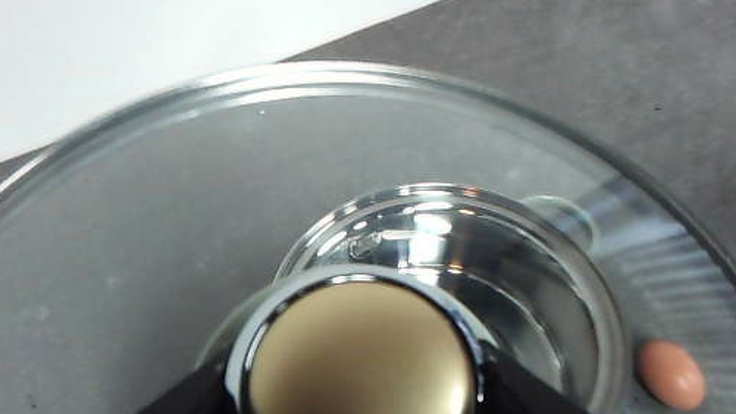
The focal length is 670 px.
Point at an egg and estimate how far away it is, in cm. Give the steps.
Pixel: (670, 375)
Opposite edges: (652, 393), (691, 355)
Size in the image = √((691 − 652)² + (393 − 355)²) = 54 px
Real size ≈ 4.2 cm
Distance = focal length × real size ÷ size in the image = 670 × 4.2 ÷ 54 = 52.1 cm
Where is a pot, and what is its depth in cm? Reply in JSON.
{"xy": [523, 275], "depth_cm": 51.0}
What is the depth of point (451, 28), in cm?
82.9
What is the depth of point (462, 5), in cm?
85.7
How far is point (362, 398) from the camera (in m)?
0.10
